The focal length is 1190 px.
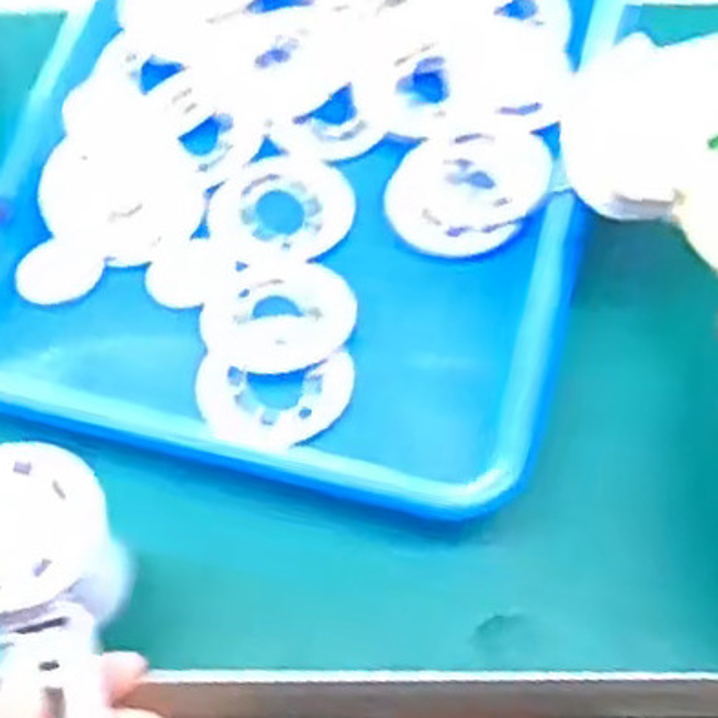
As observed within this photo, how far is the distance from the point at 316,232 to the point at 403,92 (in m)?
0.083

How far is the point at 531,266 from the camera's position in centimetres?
50.8

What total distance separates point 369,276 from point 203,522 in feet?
0.430

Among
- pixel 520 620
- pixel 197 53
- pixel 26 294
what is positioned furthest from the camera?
pixel 197 53

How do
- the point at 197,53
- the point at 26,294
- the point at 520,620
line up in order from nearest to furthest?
the point at 520,620, the point at 26,294, the point at 197,53

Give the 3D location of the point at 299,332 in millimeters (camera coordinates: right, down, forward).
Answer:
(-25, -11, 505)

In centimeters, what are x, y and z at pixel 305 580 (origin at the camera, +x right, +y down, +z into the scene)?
(-2.1, 8.8, 46.9)

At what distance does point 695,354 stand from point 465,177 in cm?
13.8

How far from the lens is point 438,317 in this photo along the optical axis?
1.647 ft

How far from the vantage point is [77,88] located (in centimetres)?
55.8

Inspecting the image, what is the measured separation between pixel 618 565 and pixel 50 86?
0.332 meters

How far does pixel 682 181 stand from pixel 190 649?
0.860 feet

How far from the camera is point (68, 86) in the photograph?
0.558 m

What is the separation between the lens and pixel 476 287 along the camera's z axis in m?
0.509

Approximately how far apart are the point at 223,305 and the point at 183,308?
0.057 feet

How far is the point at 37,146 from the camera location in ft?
1.764

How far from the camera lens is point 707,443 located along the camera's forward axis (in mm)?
464

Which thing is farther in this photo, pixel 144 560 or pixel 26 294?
pixel 26 294

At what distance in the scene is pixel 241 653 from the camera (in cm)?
46.1

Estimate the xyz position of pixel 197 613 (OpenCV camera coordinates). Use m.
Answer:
(-0.064, 0.100, 0.462)

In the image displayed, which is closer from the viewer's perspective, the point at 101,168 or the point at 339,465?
the point at 339,465

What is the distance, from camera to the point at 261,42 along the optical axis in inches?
22.74

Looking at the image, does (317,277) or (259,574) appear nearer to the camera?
(259,574)
